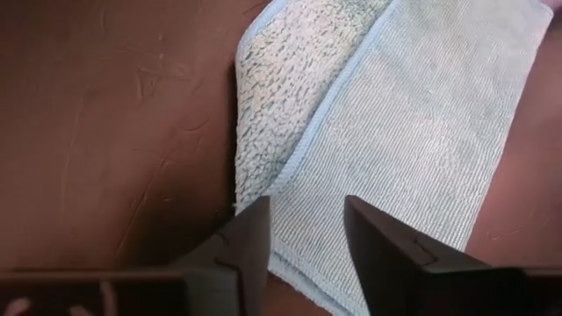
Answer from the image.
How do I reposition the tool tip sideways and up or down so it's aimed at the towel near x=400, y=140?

right: 5.8 centimeters, up: 1.0 centimeters

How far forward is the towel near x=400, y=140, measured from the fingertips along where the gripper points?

approximately 6.2 centimeters

